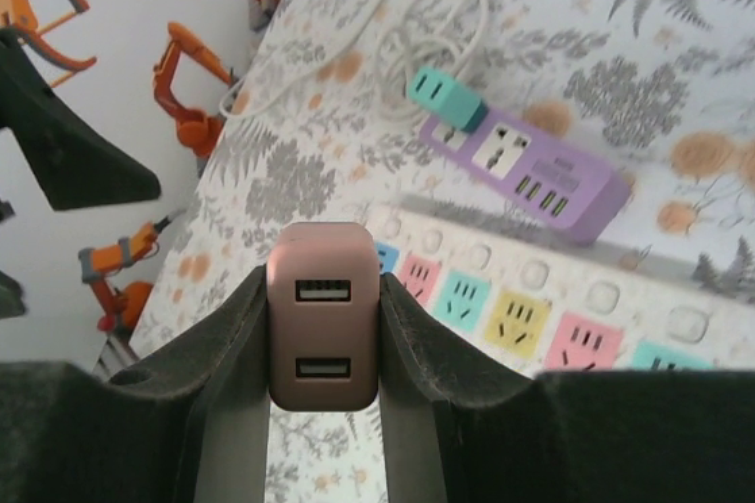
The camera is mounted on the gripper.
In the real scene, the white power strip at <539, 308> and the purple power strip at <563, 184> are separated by 8 cm, point to point.
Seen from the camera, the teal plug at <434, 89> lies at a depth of 37 cm.
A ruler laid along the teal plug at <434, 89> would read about 6 cm.
